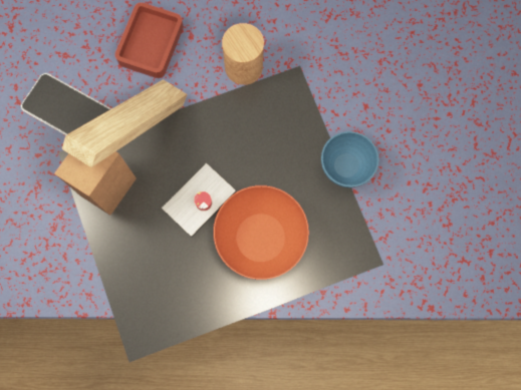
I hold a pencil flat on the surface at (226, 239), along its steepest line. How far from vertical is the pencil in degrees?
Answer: 38
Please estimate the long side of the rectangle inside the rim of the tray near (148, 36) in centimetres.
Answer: 9.0
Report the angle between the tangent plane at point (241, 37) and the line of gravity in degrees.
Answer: 90
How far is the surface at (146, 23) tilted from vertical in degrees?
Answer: 90
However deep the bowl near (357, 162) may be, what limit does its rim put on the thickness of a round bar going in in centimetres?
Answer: 8.0
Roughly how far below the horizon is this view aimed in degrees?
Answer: 77
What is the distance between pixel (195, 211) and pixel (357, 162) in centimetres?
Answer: 25.7
